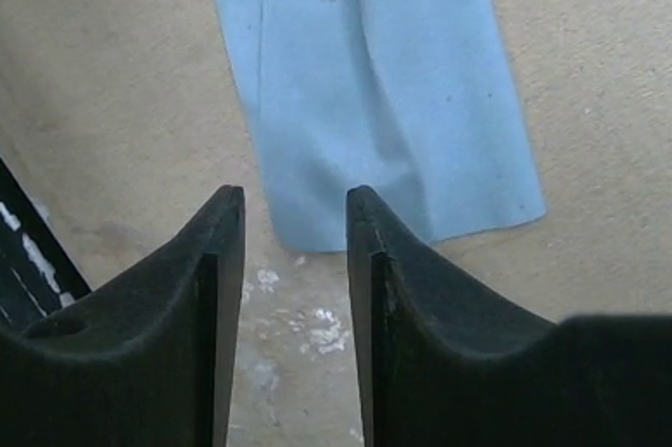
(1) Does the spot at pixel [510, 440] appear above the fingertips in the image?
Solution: no
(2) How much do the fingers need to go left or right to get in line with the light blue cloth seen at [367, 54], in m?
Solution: 0.017m to the right
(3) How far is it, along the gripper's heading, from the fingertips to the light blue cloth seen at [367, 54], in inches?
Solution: 1.4in
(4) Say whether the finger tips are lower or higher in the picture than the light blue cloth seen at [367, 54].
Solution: lower
